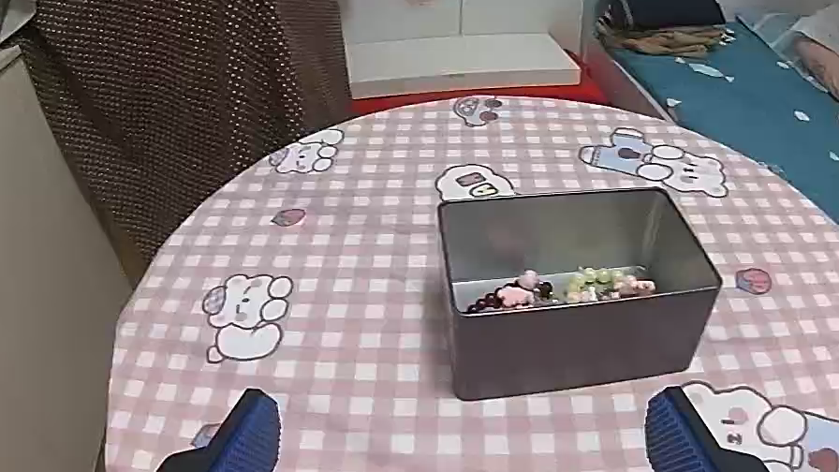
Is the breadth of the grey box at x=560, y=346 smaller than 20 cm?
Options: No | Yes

Yes

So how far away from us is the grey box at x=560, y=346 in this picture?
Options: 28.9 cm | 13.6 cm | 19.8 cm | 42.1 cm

28.9 cm

